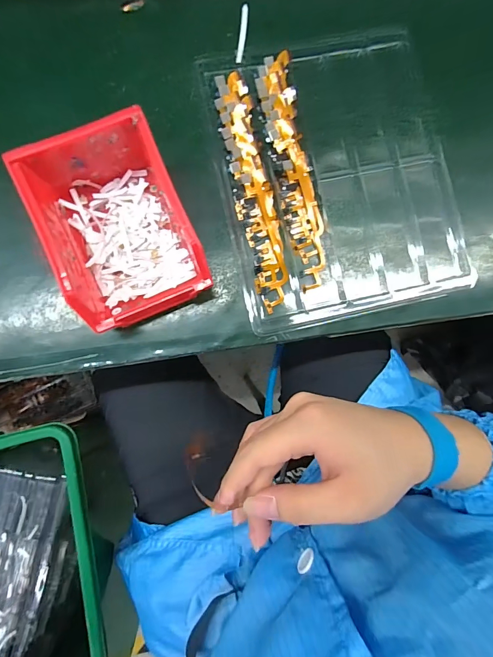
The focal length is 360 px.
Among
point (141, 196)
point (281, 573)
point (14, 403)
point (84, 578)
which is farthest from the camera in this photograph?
point (14, 403)

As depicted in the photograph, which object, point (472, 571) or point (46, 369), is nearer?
point (472, 571)

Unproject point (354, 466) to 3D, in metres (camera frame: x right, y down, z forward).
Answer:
(0.058, 0.074, 0.192)

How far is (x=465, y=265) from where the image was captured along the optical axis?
0.350m

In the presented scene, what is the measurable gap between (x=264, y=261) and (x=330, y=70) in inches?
8.38

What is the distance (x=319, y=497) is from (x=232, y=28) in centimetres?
42.5

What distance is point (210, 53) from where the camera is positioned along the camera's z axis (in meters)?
0.353

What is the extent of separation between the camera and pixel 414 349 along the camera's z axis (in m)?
1.074

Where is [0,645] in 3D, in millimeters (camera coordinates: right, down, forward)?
(-317, 409, 462)

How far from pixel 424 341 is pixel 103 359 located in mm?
964

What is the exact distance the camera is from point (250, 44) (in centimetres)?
36.1

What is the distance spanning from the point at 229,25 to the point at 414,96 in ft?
0.651

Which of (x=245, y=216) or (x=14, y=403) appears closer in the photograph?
(x=245, y=216)

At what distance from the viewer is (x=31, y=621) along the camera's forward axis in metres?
0.476

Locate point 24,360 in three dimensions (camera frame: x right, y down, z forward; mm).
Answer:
(-198, 28, 319)

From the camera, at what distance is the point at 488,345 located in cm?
87.5

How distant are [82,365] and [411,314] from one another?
311 millimetres

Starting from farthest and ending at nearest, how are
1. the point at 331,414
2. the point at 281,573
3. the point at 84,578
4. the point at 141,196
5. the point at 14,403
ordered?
the point at 14,403, the point at 84,578, the point at 141,196, the point at 281,573, the point at 331,414

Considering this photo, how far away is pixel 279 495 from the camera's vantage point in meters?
0.202

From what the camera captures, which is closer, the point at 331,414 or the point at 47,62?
the point at 331,414

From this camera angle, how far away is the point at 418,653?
0.191 metres

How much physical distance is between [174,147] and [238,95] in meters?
0.079

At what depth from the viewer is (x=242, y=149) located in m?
0.340
